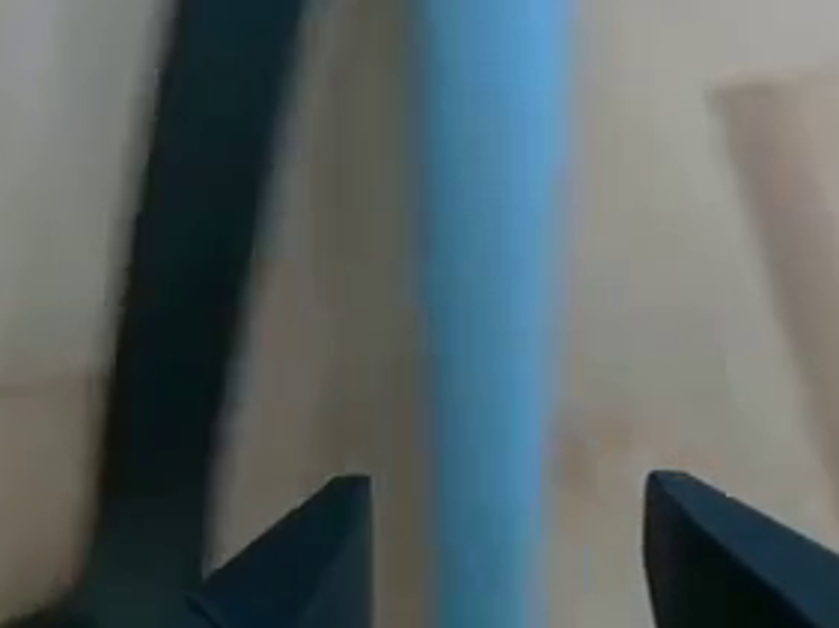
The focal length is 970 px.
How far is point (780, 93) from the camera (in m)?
0.141
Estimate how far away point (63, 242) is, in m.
0.140
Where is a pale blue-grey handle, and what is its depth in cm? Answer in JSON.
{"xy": [486, 221], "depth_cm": 13.1}
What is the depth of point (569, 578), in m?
0.137
